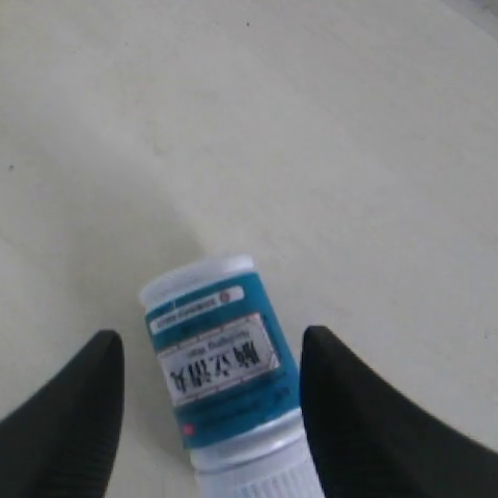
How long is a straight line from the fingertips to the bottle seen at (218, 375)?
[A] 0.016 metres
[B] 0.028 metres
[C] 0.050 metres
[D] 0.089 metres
[A] 0.016 metres
